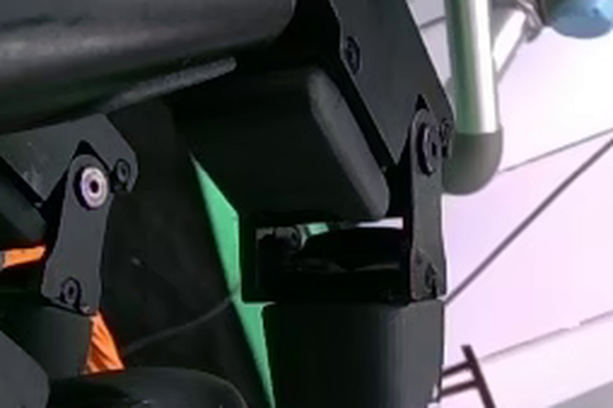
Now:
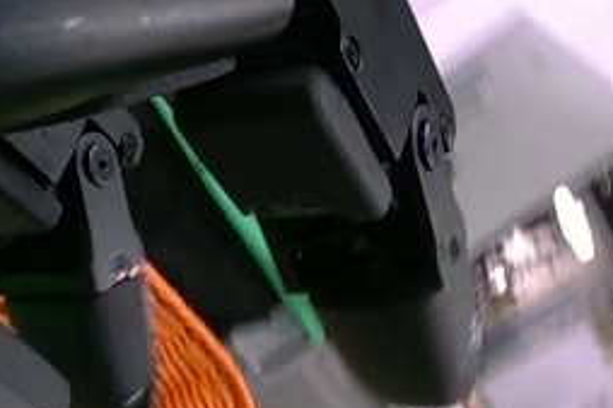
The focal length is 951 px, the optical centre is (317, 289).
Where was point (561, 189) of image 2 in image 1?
out of view
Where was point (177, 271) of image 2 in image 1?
out of view
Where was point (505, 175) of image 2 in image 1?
out of view
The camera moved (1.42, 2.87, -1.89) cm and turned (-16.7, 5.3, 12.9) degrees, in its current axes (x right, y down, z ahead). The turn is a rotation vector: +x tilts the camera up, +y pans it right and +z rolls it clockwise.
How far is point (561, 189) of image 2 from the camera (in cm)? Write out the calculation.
In image 1: out of view, so can't triangulate
Depth ≈ 135.2 cm
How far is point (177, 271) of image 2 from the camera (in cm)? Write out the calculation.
In image 1: out of view, so can't triangulate
Depth ≈ 100.9 cm
